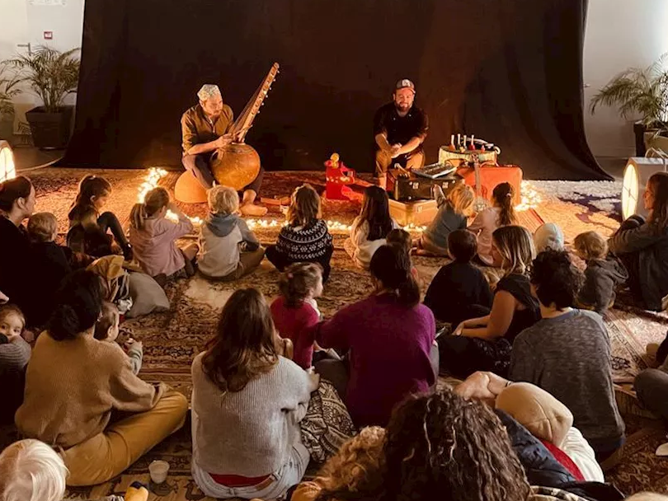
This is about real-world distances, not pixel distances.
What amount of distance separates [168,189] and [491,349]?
4.15 metres

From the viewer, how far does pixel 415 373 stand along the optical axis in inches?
122

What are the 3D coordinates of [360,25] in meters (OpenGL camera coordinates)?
(0.25, 2.13, -7.65)

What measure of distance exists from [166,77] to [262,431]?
18.2 ft

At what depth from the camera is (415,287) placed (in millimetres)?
3130

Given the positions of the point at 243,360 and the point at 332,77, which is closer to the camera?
the point at 243,360

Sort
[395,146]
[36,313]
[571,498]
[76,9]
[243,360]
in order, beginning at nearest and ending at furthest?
[571,498] → [243,360] → [36,313] → [395,146] → [76,9]

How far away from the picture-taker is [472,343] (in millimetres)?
3669

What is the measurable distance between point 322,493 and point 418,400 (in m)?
0.31

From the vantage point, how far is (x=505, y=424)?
2013 millimetres

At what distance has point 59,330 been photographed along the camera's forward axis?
2923 mm

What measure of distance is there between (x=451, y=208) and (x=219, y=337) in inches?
116

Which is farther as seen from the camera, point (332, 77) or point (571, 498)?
point (332, 77)

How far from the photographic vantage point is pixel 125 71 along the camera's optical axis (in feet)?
25.1

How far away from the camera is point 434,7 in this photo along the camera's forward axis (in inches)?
299

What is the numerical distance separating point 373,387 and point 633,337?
1.98 metres

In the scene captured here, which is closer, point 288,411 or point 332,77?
point 288,411

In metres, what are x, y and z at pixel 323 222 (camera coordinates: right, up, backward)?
(-0.06, 0.17, -4.98)

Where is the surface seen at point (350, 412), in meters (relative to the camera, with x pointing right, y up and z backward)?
(0.06, -0.62, -3.22)

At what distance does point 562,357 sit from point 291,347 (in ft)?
3.60

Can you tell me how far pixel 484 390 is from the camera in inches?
104

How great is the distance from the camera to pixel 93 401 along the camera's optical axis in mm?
3011

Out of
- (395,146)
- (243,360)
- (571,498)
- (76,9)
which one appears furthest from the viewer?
(76,9)
